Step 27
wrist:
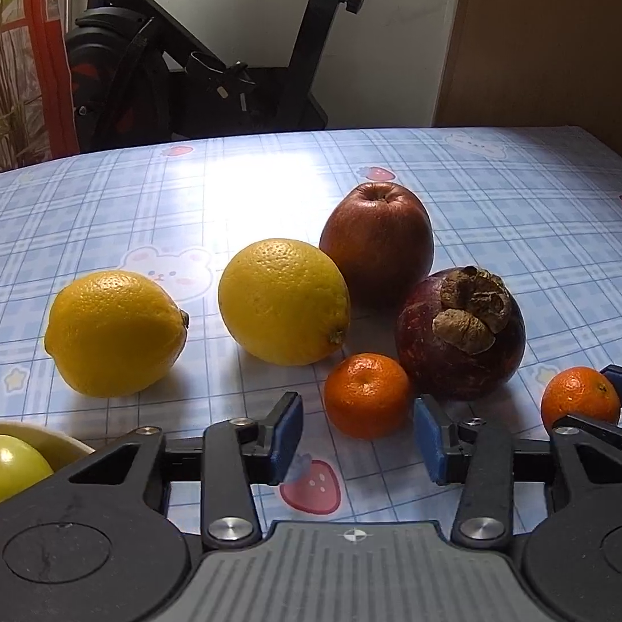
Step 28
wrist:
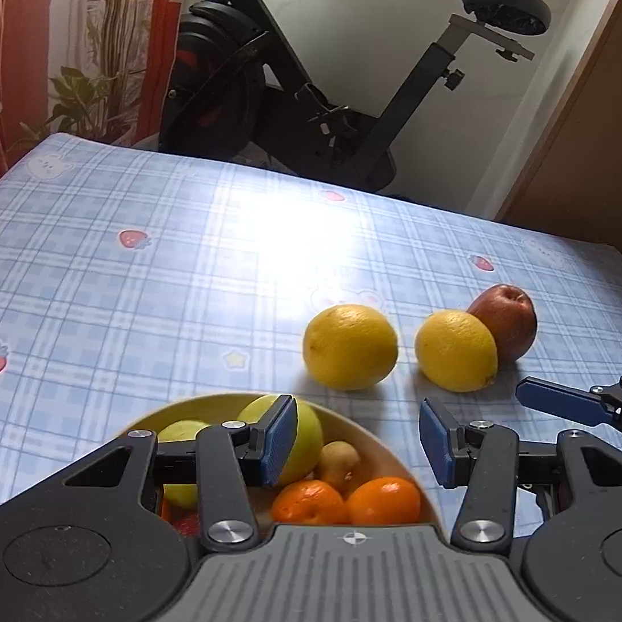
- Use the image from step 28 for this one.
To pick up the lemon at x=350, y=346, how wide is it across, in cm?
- 5.4 cm.
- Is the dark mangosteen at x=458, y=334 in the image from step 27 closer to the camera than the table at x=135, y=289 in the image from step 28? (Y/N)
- Y.
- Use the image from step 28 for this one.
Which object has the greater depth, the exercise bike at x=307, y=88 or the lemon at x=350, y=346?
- The exercise bike.
